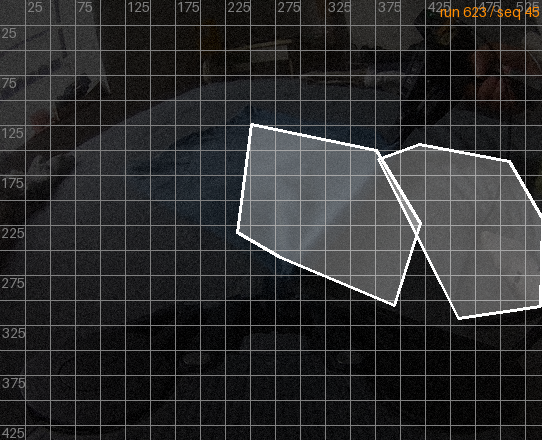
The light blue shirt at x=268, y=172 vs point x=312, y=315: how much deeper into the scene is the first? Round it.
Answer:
About 19 centimetres.
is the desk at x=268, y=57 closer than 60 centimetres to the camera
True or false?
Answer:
False.
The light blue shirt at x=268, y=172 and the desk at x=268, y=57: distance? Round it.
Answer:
About 152 centimetres.
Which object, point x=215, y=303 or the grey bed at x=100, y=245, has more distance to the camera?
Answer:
The grey bed at x=100, y=245.
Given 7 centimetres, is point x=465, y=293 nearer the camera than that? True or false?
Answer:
False.
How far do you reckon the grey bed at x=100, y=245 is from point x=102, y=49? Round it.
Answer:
About 173 centimetres.
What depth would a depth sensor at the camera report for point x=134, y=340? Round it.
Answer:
About 6 centimetres.
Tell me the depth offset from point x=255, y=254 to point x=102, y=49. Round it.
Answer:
About 95 centimetres.
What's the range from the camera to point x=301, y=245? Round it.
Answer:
About 19 centimetres.
